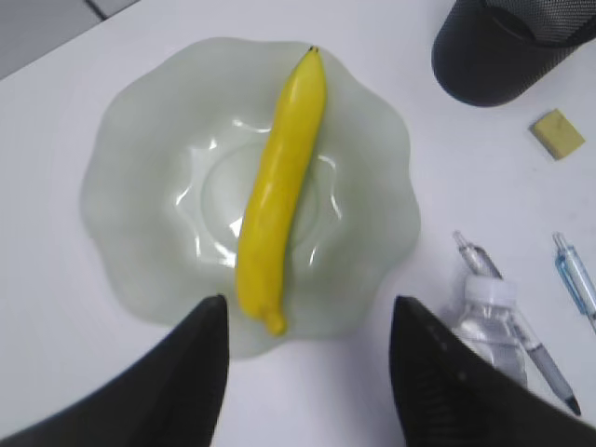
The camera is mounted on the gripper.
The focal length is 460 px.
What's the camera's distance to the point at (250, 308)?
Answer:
11.9 inches
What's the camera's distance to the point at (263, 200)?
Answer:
12.3 inches
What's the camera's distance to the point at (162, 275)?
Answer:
12.4 inches
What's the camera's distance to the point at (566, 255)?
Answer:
13.1 inches
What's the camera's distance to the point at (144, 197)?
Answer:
12.9 inches
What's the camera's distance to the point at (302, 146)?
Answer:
12.3 inches
